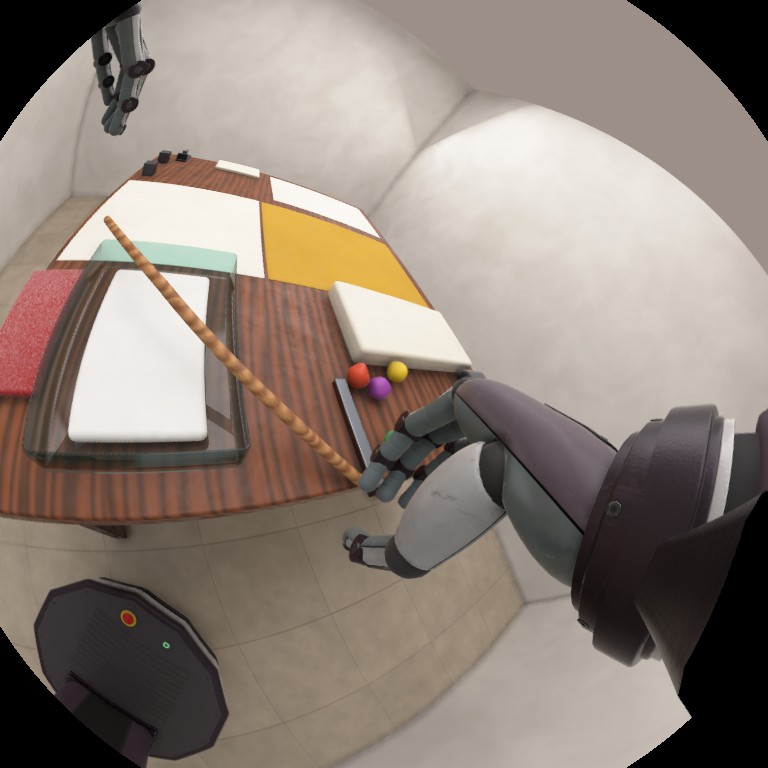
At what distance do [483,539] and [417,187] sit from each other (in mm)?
3001

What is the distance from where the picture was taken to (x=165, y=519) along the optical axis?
0.789 ft

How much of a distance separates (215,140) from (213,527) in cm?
278.4

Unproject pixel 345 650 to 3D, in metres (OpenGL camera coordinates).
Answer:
(-0.155, -1.073, -0.721)

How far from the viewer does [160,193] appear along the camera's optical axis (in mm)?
533

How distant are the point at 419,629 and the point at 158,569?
1146 mm

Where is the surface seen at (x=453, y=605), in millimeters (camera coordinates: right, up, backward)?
(371, -1183, -1094)

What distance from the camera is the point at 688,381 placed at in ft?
2.466

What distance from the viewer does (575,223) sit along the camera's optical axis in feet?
3.866

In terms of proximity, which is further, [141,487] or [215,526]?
[215,526]

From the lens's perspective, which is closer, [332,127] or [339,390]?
[339,390]

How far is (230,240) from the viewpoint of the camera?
1.985 feet

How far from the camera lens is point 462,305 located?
1856mm

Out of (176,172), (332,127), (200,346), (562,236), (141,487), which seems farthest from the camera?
(332,127)

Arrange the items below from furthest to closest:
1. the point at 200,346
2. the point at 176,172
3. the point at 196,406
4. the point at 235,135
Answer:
the point at 235,135 → the point at 176,172 → the point at 200,346 → the point at 196,406

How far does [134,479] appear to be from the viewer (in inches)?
9.15

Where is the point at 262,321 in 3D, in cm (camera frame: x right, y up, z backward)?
(-25.3, 13.0, -52.2)

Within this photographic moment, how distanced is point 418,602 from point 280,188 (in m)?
2.131

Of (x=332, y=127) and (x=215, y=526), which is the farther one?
(x=332, y=127)

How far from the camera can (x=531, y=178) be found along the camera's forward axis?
1.341 m

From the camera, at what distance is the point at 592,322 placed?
118.1cm

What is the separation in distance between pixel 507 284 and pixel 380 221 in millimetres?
1690

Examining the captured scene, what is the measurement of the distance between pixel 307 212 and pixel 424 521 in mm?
1281
